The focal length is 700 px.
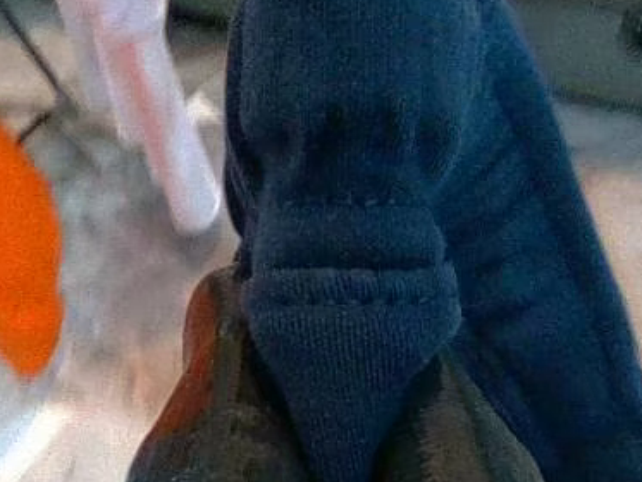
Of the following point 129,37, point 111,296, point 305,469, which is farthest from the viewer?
point 111,296

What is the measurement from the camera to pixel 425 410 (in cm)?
6.4

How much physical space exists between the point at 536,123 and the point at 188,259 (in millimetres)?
1013

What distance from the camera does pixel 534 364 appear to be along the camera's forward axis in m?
0.12

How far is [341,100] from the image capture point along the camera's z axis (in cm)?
7.2

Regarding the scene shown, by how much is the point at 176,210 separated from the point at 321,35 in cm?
96.9

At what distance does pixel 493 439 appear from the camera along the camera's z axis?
0.06 metres

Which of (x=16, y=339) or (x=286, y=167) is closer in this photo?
(x=286, y=167)

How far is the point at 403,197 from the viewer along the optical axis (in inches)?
2.83

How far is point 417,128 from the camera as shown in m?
0.07

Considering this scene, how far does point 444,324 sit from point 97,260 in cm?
109.5

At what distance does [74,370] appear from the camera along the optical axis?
96.0cm

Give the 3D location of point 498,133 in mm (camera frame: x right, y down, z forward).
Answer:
(24, -15, 97)

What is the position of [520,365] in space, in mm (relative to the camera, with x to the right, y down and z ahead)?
(33, 21, 120)

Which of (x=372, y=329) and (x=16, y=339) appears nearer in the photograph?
(x=372, y=329)

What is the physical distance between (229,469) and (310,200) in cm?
2.9

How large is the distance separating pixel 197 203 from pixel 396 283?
964 mm

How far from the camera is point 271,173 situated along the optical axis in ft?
0.25

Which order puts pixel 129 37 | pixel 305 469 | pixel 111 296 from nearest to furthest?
pixel 305 469, pixel 129 37, pixel 111 296

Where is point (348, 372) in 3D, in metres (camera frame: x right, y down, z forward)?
(0.002, 0.012, 0.063)

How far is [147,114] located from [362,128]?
0.85 meters

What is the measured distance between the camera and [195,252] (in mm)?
1091

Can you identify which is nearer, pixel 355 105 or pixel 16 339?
pixel 355 105
